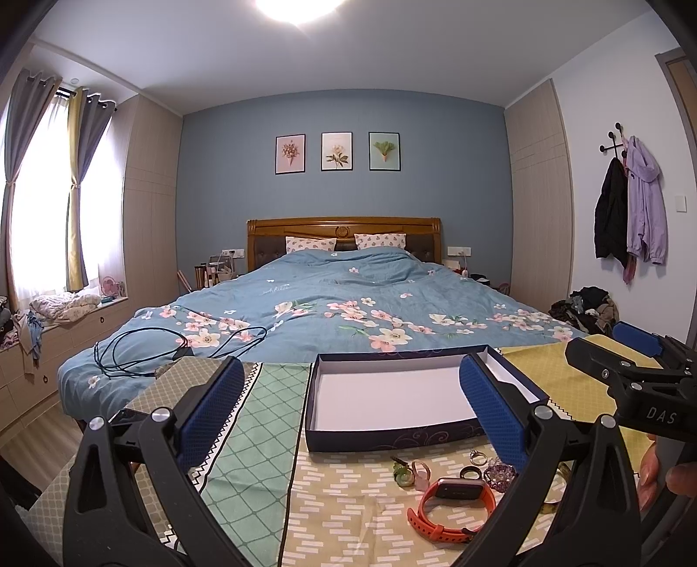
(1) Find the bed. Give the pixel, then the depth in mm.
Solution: x=349, y=314, 840 mm
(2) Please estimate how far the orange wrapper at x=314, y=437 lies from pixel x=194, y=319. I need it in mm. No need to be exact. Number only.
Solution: orange wrapper not found
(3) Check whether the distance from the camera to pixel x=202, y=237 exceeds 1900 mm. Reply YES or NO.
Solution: YES
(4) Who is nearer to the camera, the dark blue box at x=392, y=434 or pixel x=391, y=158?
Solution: dark blue box at x=392, y=434
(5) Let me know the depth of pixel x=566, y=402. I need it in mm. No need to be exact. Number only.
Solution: 262
